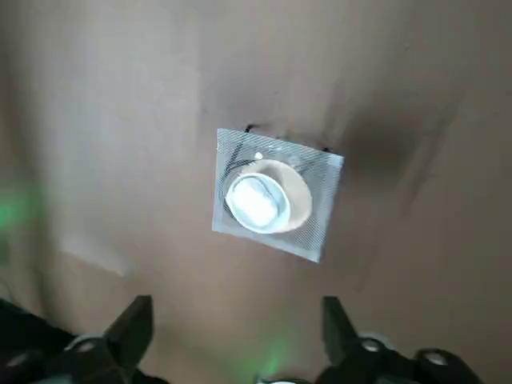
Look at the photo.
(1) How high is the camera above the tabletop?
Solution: 41.1 cm.
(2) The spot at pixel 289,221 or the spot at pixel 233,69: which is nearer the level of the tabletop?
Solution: The spot at pixel 233,69.
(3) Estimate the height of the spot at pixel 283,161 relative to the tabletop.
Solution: 12.6 cm.
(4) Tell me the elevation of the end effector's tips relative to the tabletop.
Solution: 30.4 cm.
